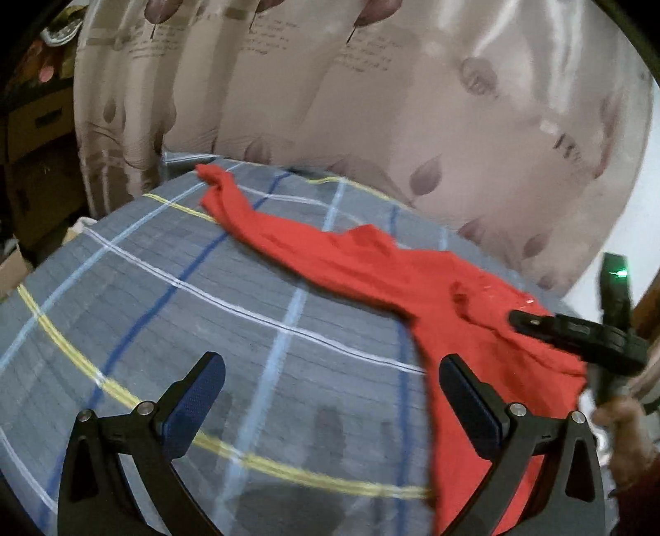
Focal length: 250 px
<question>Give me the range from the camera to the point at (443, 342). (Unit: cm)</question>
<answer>22.9 centimeters</answer>
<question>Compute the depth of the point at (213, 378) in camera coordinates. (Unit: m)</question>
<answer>0.093 meters</answer>
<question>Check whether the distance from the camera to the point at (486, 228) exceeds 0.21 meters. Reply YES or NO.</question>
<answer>YES</answer>
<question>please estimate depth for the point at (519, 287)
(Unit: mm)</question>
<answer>426 millimeters</answer>
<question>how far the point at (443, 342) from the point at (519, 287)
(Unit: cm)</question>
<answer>34.9 centimeters</answer>
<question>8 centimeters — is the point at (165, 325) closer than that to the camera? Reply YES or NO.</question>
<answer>NO</answer>
